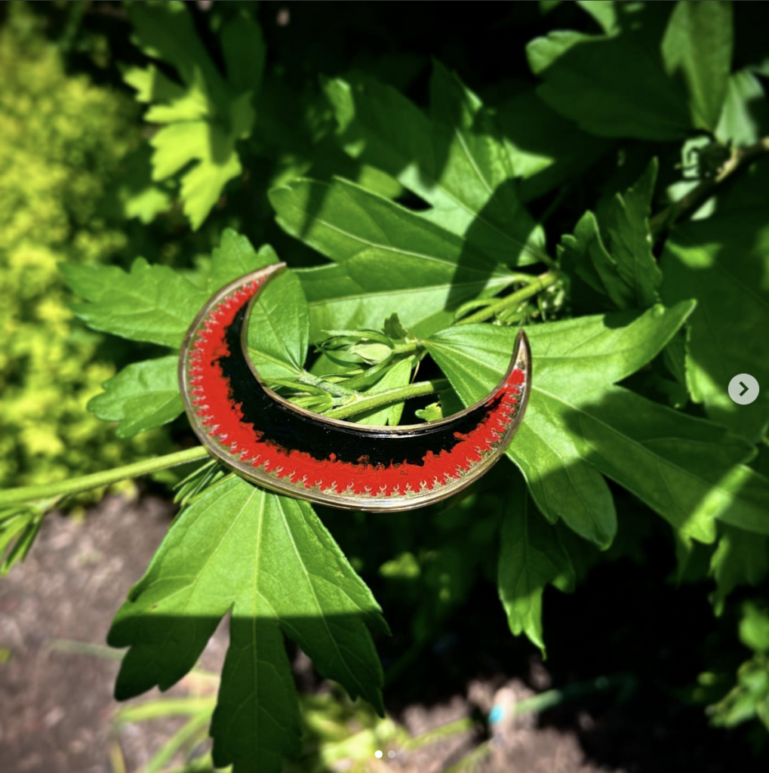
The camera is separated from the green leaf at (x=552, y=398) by 15.0 cm.
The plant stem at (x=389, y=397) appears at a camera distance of 14.5 cm.
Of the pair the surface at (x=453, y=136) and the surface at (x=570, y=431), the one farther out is the surface at (x=453, y=136).
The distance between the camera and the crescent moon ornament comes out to 13.7 cm.
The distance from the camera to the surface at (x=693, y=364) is 16.3 cm.
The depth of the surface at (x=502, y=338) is 15.2 cm.
